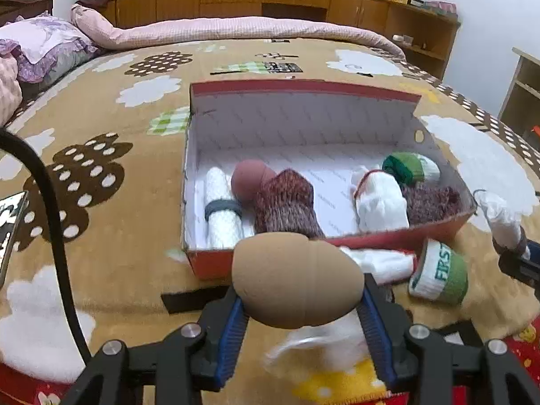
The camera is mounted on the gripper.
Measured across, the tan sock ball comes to 3.6 cm.
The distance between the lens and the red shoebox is 30.0 cm.
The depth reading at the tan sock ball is 9.2 cm.
